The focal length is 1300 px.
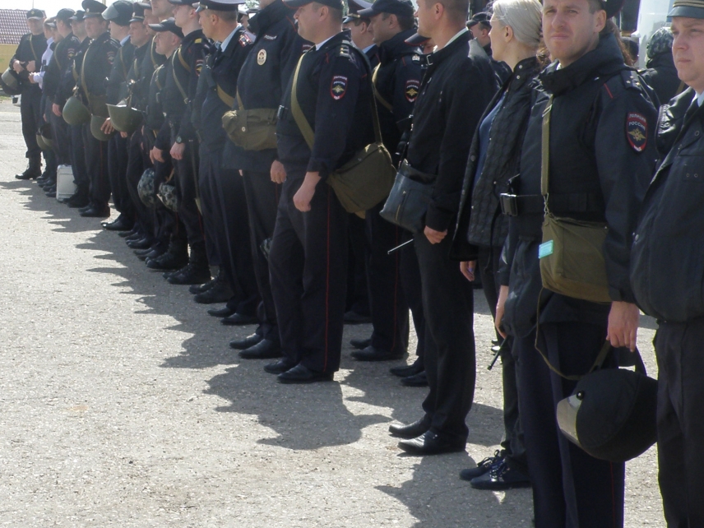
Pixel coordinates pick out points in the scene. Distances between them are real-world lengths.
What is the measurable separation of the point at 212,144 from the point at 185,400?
2.69m

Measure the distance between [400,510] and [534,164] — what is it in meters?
1.55

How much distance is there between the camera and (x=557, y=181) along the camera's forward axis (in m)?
4.08

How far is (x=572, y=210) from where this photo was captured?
405 centimetres

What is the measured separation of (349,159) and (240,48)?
207cm

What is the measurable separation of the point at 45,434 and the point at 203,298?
377cm

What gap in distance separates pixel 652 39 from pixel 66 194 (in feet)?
29.0

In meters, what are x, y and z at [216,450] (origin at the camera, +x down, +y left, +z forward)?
(0.82, 0.60, 5.73)

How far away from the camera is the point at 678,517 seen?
3.66 metres

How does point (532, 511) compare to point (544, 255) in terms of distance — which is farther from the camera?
point (532, 511)

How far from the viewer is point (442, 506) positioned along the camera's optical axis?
201 inches

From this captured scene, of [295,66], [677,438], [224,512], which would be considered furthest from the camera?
[295,66]

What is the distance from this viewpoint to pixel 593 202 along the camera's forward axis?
4019 mm

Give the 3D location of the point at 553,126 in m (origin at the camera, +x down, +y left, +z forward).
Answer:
(-0.43, -0.63, 4.10)

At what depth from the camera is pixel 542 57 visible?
4.67 meters

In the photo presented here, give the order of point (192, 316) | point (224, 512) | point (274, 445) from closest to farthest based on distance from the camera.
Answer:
point (224, 512) < point (274, 445) < point (192, 316)

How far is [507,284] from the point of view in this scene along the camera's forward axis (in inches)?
178

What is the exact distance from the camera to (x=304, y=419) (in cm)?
634

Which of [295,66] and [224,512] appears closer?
[224,512]

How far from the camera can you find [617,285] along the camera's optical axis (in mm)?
3756

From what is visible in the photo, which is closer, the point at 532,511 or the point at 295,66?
the point at 532,511

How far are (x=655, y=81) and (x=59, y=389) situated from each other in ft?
13.6

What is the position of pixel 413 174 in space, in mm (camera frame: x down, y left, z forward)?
(-394, -270, 5746)
